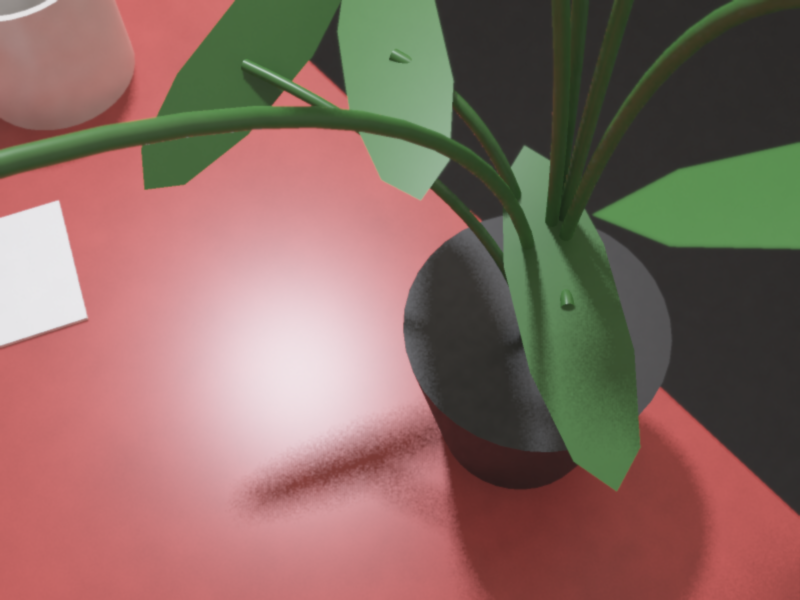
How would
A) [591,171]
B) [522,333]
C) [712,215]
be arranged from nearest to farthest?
1. [712,215]
2. [591,171]
3. [522,333]

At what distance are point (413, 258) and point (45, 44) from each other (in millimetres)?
197

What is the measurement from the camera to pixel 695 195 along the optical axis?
11.9 cm

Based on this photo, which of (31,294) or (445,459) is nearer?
(445,459)

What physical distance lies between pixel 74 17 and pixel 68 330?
5.70 inches

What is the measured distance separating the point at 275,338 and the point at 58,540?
0.403 ft

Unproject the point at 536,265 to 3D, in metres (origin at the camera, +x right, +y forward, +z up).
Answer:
(0.039, 0.279, 0.010)

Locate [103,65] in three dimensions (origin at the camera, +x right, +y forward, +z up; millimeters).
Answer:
(-147, 483, 117)

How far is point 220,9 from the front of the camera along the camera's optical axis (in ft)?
1.754

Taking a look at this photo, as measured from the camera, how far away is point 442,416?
33.5cm

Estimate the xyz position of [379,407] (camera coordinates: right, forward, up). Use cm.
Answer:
(-0.9, 42.0, -4.6)

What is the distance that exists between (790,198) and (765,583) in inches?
12.25

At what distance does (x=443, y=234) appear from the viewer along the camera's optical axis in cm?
46.1

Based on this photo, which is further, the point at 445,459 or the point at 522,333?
the point at 445,459

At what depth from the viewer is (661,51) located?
1.674 m

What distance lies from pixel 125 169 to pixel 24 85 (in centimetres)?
6.0

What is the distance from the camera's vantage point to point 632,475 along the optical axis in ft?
1.321

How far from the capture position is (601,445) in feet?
0.856

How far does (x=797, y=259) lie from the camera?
1.470m

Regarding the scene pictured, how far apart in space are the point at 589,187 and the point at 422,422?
189 millimetres

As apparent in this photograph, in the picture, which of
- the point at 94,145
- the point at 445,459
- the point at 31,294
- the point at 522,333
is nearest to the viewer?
the point at 94,145

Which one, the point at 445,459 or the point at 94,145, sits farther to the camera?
the point at 445,459

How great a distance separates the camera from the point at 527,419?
0.325 m
